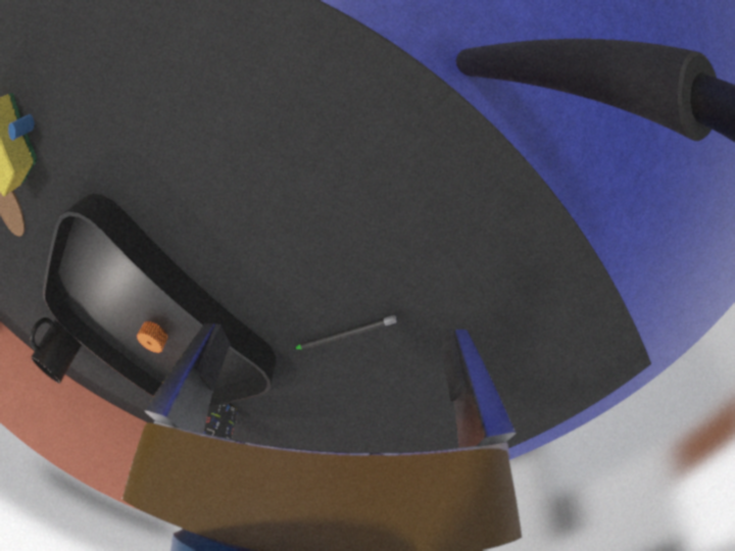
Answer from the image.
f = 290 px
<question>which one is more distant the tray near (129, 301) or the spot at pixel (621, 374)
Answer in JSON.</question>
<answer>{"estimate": "spot at pixel (621, 374)"}</answer>
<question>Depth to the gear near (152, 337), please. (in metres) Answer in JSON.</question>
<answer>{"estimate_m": 0.284}</answer>
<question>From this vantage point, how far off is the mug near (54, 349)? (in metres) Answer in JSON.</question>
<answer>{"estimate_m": 0.278}</answer>
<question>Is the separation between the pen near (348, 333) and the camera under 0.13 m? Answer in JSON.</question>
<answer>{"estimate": false}</answer>
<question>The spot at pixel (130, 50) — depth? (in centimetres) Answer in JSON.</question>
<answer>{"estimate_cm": 11.6}</answer>
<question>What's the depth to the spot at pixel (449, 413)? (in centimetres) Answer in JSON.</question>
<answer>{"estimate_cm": 44.7}</answer>
